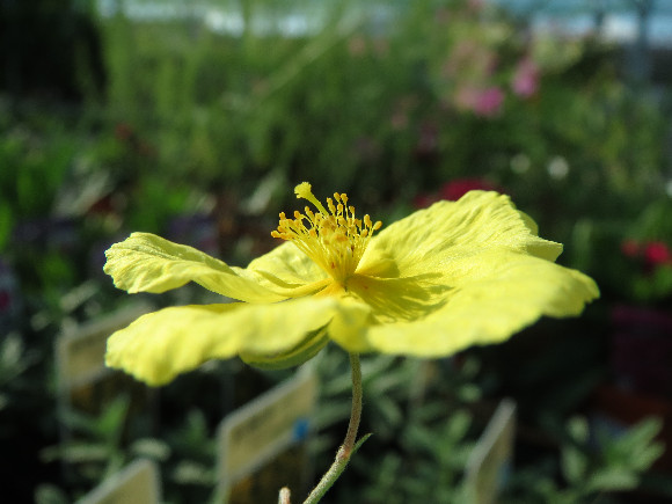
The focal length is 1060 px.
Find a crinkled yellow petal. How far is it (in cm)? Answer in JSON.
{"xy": [489, 306], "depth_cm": 6.0}
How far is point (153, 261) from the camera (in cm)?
6.6
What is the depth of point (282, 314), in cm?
6.0
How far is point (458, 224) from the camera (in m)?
0.07
